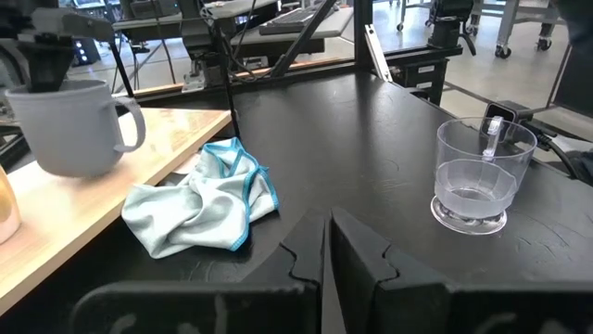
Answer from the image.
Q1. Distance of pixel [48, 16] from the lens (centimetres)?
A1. 26.0

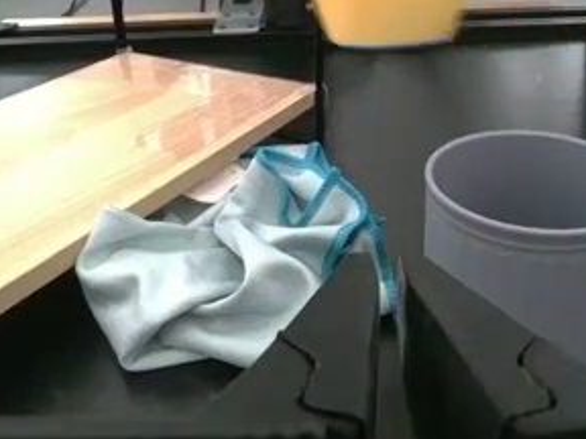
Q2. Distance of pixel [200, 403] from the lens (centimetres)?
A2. 29.0

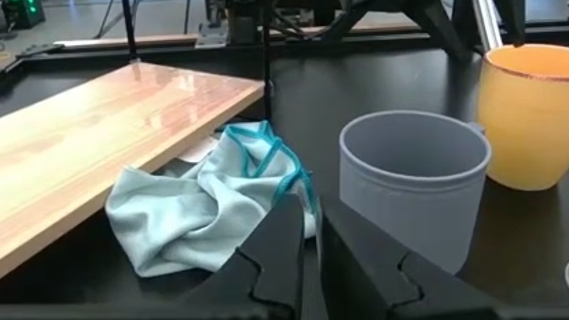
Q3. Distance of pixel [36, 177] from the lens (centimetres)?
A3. 33.5

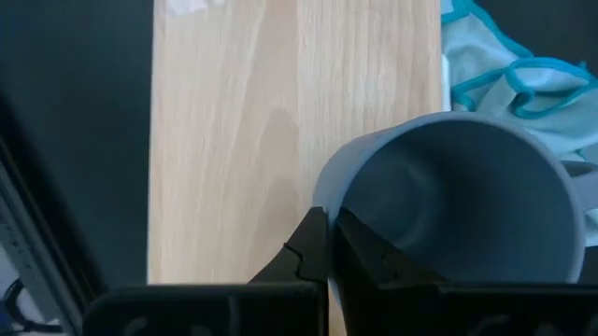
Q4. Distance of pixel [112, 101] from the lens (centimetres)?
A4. 26.7

